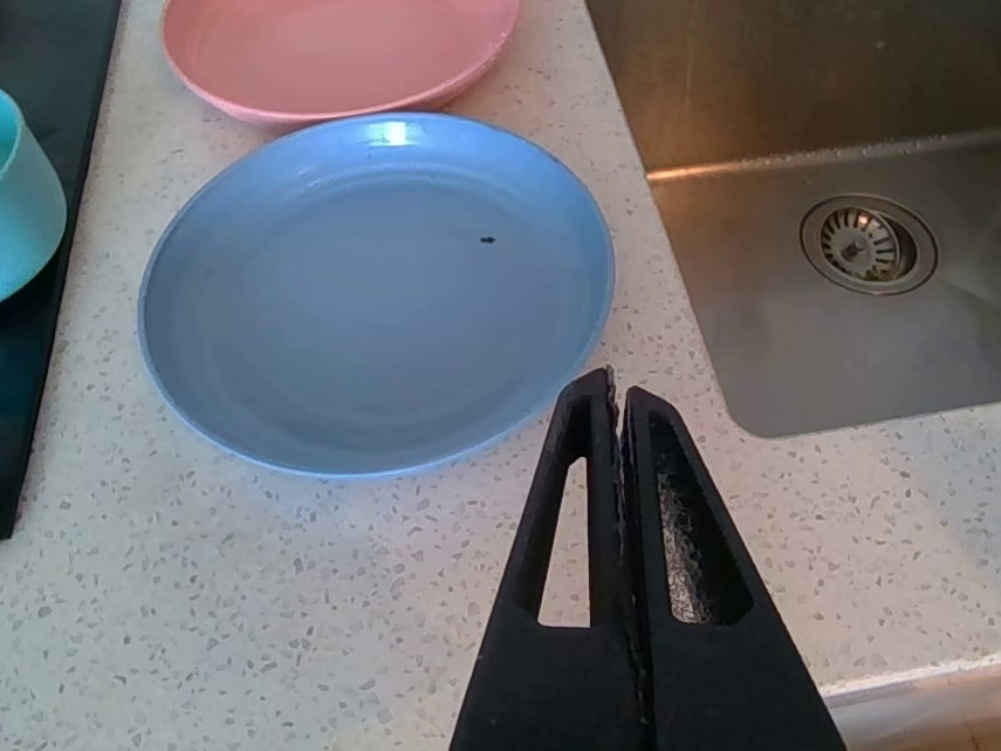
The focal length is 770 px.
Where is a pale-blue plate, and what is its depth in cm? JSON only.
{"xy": [377, 286], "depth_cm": 35.3}
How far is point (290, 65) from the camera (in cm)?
43.5
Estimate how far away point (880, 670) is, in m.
0.265
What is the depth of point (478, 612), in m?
0.287
